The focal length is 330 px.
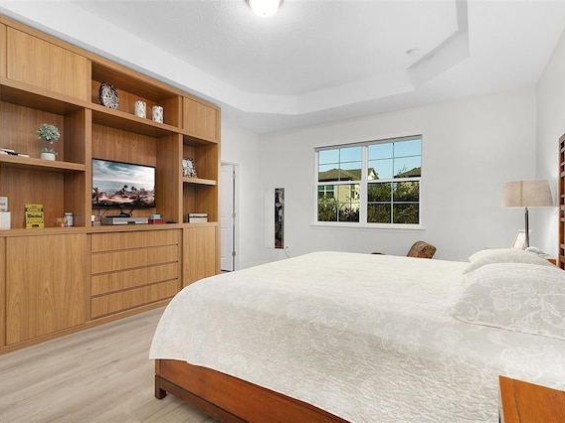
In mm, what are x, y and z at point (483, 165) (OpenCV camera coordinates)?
(2562, -589, 4304)

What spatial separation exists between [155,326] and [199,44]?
9.73 ft

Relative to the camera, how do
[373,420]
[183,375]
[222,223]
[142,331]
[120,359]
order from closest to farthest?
[373,420] < [183,375] < [120,359] < [142,331] < [222,223]

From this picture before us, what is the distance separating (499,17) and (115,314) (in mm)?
4278

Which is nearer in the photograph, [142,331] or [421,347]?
[421,347]

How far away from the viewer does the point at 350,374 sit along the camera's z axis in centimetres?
127

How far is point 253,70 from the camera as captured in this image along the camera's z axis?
13.7 ft

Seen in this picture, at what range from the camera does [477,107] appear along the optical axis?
14.2 ft

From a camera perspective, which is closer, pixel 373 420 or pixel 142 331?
pixel 373 420

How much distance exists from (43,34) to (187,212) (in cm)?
257

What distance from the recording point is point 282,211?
19.8ft

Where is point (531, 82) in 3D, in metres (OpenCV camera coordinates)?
(2.88, -1.49, 3.94)

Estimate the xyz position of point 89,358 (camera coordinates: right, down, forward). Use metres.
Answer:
(-1.45, 1.10, 2.39)

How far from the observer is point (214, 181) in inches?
179

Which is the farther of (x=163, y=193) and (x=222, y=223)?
(x=222, y=223)

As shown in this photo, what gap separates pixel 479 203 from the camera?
170 inches

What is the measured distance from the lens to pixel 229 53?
372 cm

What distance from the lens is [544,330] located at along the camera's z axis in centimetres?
116

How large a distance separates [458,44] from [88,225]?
4075mm

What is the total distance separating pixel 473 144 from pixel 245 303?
404cm

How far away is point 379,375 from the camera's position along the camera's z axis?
1217mm

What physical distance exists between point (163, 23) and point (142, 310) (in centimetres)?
296

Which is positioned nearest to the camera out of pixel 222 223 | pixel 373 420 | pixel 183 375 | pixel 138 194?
pixel 373 420
